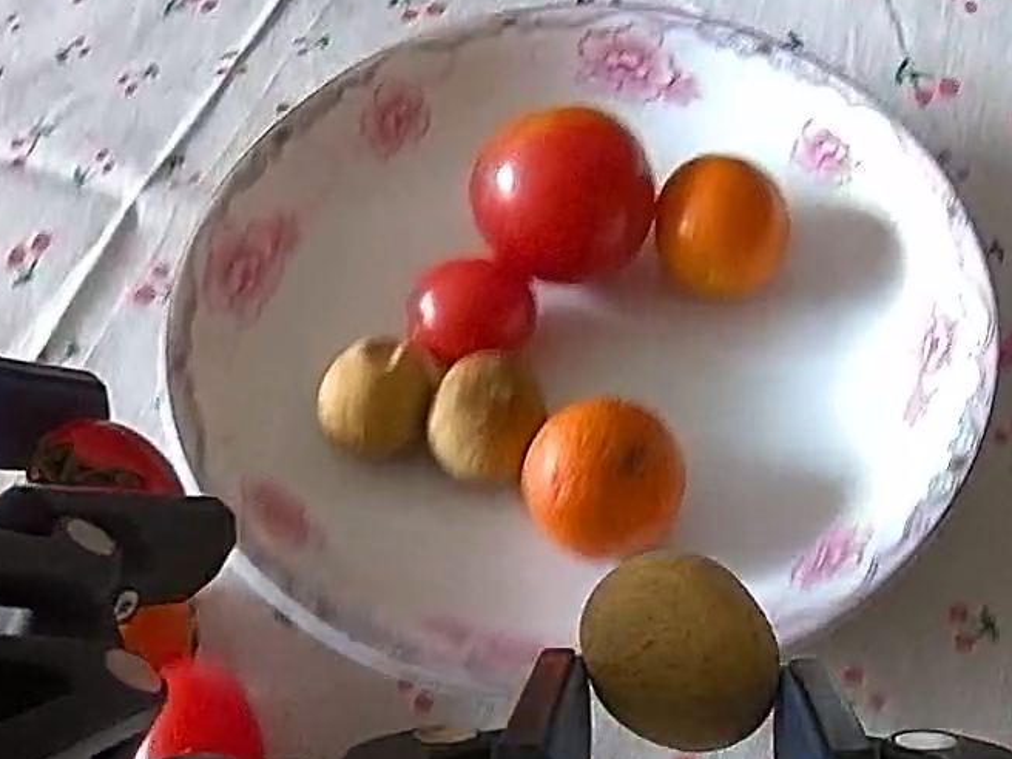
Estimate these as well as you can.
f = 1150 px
### Which statement about distance from the camera is false: the red tomato at pixel (560, 184) is nearer or the pale tan round fruit at pixel (681, 651) is nearer?
the red tomato is nearer

### Starting at the camera, which would the arm touch after the shorter straight move, the red tomato at pixel (560, 184) or the pale tan round fruit at pixel (681, 651)?
the pale tan round fruit

### Moving the white plate at pixel (826, 408) away from the photo's centre by pulling: which side is the puller on, right or left?
right

